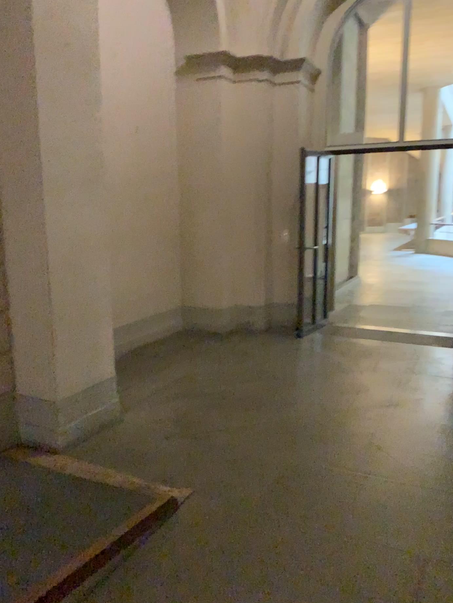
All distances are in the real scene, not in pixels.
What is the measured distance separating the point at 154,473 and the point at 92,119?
218 centimetres

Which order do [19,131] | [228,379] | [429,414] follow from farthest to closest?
[228,379], [429,414], [19,131]

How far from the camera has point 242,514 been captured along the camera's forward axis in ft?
8.53

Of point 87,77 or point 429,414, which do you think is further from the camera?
point 429,414

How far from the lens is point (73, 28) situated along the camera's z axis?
3108mm

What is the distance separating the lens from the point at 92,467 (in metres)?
2.97

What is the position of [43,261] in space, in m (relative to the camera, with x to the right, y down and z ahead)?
(-1.07, -0.23, 3.09)

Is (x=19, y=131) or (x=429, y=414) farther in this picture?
(x=429, y=414)

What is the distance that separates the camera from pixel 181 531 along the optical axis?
2.46m

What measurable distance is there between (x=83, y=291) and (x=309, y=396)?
1.95 metres

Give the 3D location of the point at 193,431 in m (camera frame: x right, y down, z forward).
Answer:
(-0.22, 0.88, 3.57)

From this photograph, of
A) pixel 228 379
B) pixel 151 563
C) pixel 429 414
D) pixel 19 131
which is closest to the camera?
pixel 151 563

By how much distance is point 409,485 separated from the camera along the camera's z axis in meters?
2.87

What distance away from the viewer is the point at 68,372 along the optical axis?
331 cm

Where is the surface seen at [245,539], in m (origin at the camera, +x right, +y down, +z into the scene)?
(0.09, 1.09, 2.41)

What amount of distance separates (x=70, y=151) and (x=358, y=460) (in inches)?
99.8

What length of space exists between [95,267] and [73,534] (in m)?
1.68

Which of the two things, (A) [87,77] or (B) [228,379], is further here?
(B) [228,379]

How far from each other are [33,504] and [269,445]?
4.73 feet

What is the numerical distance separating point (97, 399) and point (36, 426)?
44 cm

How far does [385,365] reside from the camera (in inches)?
193

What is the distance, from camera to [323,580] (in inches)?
84.8

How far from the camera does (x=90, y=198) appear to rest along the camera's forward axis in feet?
11.0
